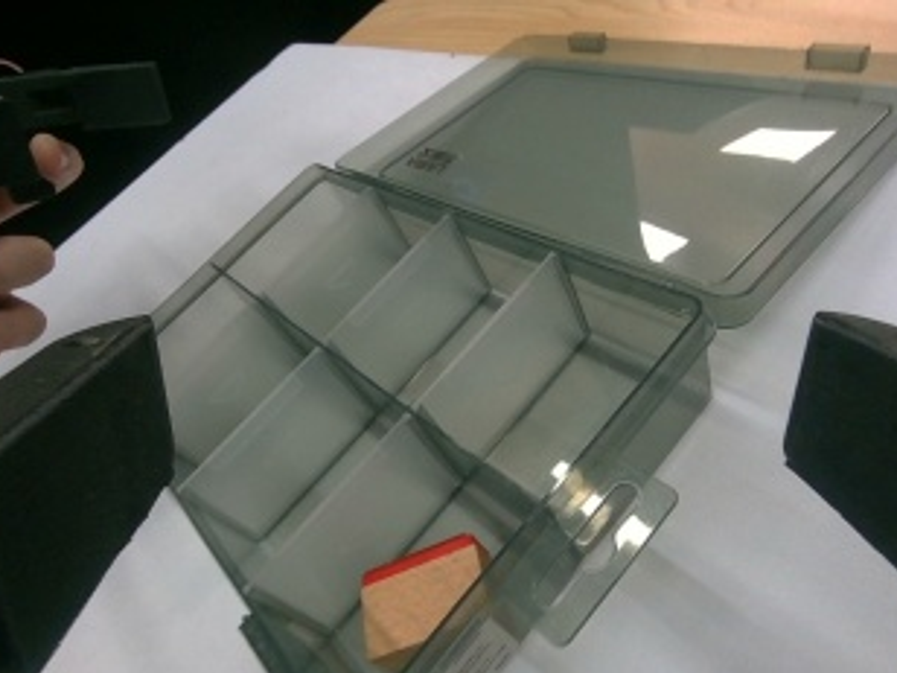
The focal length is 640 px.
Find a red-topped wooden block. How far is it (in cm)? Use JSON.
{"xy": [423, 598], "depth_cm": 16.6}
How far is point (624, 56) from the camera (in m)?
0.299
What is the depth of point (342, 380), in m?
0.215
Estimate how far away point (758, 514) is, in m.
0.161
